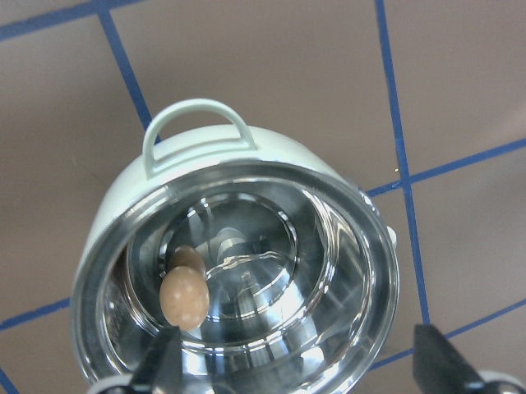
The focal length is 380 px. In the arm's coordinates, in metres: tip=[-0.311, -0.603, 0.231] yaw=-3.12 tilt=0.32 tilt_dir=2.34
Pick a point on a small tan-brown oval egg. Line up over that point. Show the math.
Small tan-brown oval egg: at (183, 295)
Going straight down, the gripper lands at: (231, 195)
Gap right in the image ≈ -0.048 m
Gap up in the image ≈ -0.069 m
Image right, in the arm's axes = (cos(yaw), sin(yaw)) = (cos(-3.12), sin(-3.12)) = (-1.000, -0.022)
Image up, in the arm's axes = (-sin(yaw), cos(yaw)) = (0.022, -1.000)
Move = gap right · image right + gap up · image up = -0.048 · (-1.000, -0.022) + (-0.069) · (0.022, -1.000) = (0.046, 0.070) m
Target = tip + move = (-0.311, -0.603) + (0.046, 0.070) = (-0.265, -0.533) m
Length of the move = √(0.046² + 0.070²) = 0.084 m
Lined up to begin with (within 0.02 m)? 0.084 ≥ 0.02, so no
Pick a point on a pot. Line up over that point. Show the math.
Pot: at (292, 242)
Going straight down, the gripper lands at: (231, 195)
Gap right in the image ≈ 0.057 m
Gap up in the image ≈ -0.053 m
Image right, in the arm's axes = (cos(yaw), sin(yaw)) = (cos(-3.12), sin(-3.12)) = (-1.000, -0.022)
Image up, in the arm's axes = (-sin(yaw), cos(yaw)) = (0.022, -1.000)
Move = gap right · image right + gap up · image up = 0.057 · (-1.000, -0.022) + (-0.053) · (0.022, -1.000) = (-0.058, 0.052) m
Target = tip + move = (-0.311, -0.603) + (-0.058, 0.052) = (-0.369, -0.551) m
Length of the move = √((-0.058)² + 0.052²) = 0.078 m
Lined up to begin with (within 0.02 m)? 0.078 ≥ 0.02, so no
